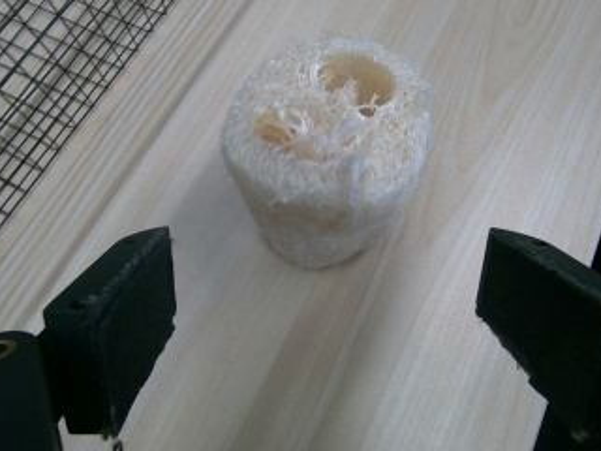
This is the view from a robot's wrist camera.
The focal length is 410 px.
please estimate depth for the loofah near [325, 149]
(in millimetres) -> The depth is 110 millimetres.
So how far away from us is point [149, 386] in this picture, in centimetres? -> I'd estimate 16.8 centimetres.
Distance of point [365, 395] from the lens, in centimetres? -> It's 16.7 centimetres away.
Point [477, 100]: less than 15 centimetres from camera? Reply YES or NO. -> NO
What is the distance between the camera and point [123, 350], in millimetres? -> Point [123, 350] sits about 71 millimetres away.
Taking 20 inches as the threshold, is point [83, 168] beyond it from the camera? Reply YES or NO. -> NO
